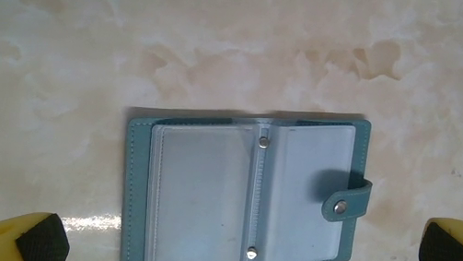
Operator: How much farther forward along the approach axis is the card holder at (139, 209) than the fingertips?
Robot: 3.2 in
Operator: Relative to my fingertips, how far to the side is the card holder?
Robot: 2.2 in left
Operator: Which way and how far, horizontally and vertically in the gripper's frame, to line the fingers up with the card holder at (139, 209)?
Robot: 2.2 in left, 2.6 in down
